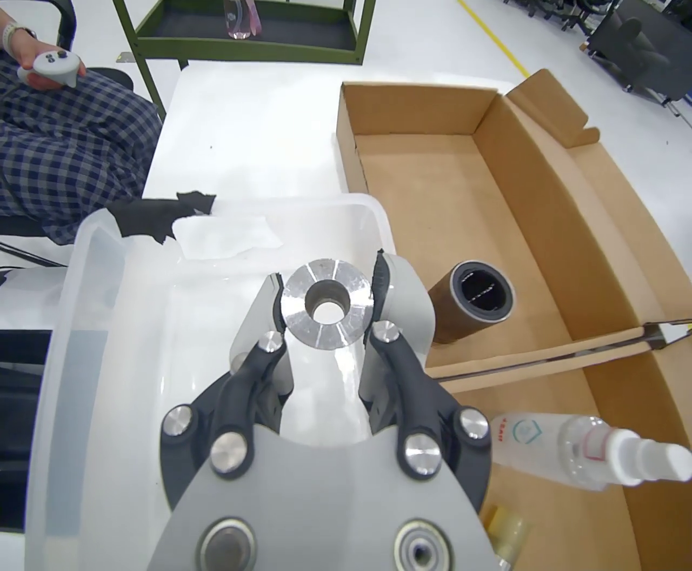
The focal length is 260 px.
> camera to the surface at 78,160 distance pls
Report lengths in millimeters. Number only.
368
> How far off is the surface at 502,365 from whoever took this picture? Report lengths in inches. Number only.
6.7
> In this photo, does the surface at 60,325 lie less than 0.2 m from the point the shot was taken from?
yes
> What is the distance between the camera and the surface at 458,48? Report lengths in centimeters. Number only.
165.8
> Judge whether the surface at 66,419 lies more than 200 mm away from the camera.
no
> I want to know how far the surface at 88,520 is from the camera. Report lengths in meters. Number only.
0.158
